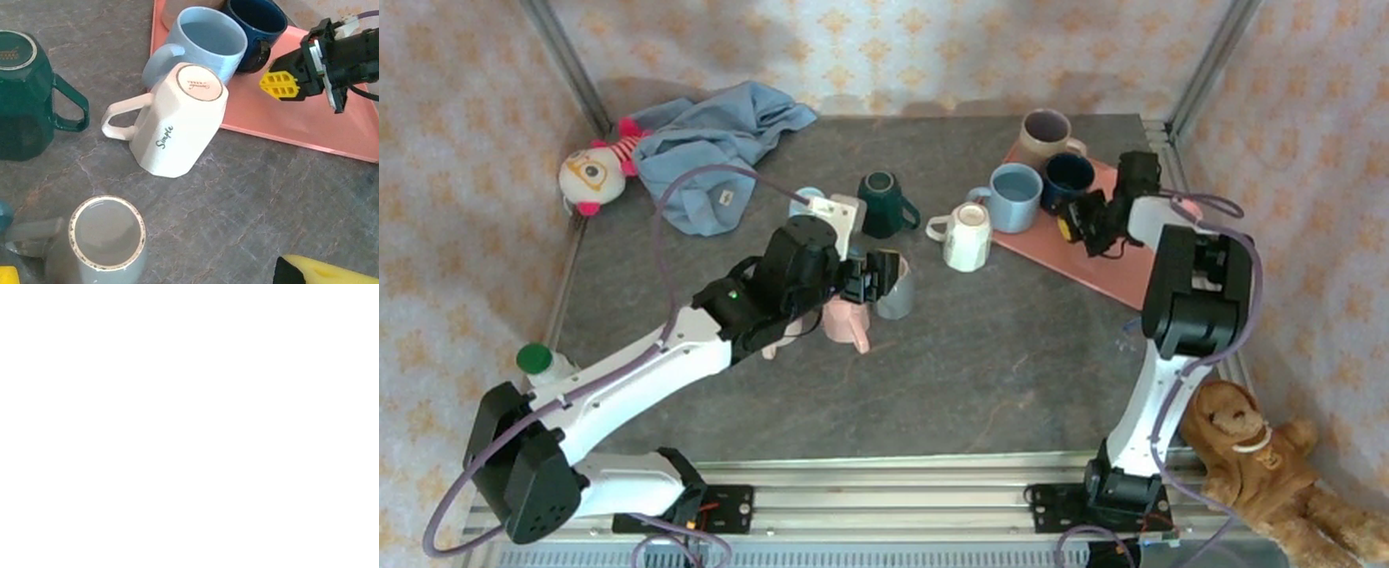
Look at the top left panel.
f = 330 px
[request] left/right distance from the fingertips to the lettered mug seen at (x=179, y=122)
[reply] 3.0 centimeters to the right
[request] What's the distance from my viewpoint to the lettered mug seen at (x=179, y=122)?
[reply] Around 30.2 centimeters
